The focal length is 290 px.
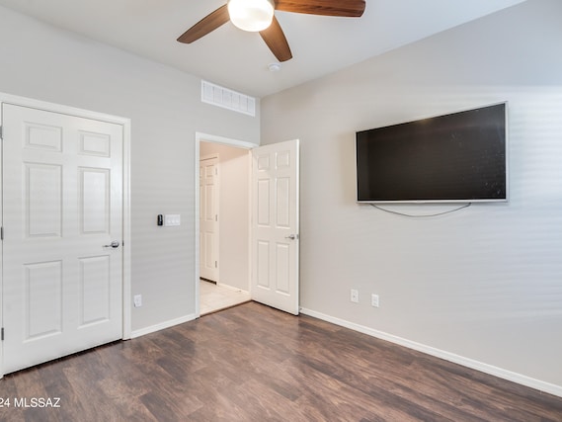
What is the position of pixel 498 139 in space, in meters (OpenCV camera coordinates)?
(1.58, -0.52, 2.08)

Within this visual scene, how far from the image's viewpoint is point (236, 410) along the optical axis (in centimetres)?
186

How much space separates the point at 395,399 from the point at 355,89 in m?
2.74

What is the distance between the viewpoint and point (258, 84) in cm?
353

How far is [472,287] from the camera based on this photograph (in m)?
2.30

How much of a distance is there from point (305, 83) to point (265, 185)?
1308 mm

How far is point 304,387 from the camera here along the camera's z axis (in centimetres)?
208

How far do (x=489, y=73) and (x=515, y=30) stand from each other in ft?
1.02

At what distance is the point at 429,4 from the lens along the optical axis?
83.1 inches

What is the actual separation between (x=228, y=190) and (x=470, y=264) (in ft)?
10.6

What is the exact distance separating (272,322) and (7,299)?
7.38ft

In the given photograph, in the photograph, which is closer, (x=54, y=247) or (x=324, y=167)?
(x=54, y=247)

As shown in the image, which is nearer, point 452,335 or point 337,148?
point 452,335

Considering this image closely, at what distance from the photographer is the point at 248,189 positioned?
4.09 meters

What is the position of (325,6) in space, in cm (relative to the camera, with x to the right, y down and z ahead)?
(26, -119, 171)

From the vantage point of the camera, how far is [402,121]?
106 inches

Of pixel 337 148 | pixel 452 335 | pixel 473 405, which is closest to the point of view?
pixel 473 405

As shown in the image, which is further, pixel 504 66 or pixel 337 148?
pixel 337 148

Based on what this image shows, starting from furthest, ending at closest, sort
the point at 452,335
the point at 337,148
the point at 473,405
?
the point at 337,148
the point at 452,335
the point at 473,405

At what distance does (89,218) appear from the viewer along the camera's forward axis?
8.67 feet

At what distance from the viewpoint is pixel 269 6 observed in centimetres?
164

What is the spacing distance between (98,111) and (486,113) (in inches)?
126

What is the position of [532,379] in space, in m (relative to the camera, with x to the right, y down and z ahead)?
(1.79, 1.20, 2.03)
